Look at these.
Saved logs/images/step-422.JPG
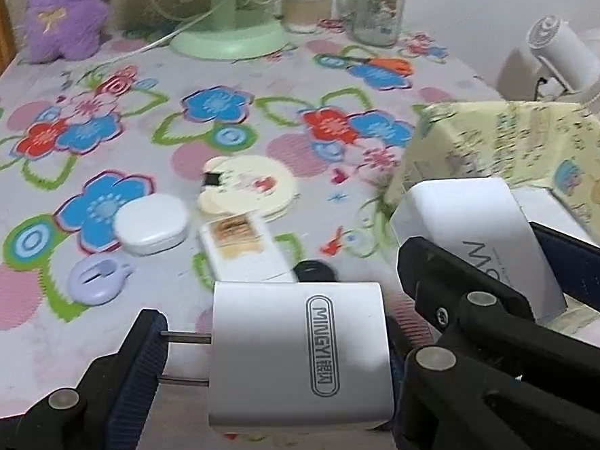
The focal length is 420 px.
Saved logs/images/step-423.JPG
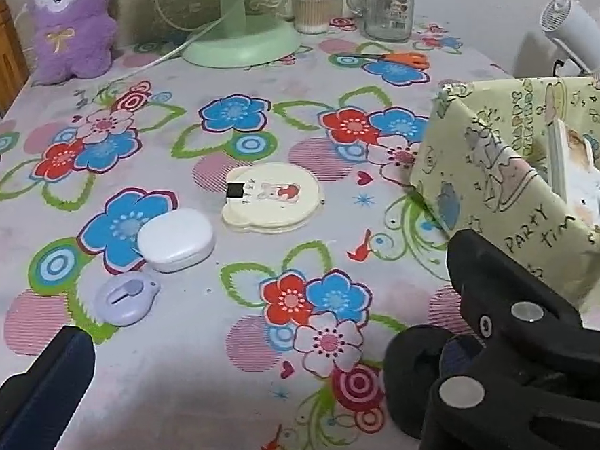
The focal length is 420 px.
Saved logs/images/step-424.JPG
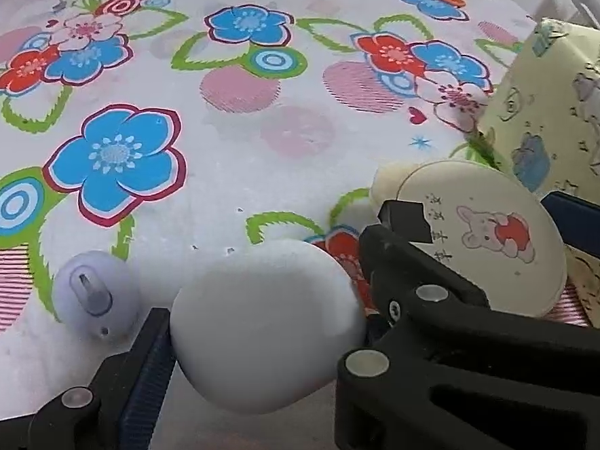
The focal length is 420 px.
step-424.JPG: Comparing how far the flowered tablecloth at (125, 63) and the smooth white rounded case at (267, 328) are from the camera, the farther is the flowered tablecloth.
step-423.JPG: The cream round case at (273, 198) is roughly 73 millimetres across.
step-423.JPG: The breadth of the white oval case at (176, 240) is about 53 millimetres.
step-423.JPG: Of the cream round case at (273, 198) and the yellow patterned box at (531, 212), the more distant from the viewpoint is the cream round case.
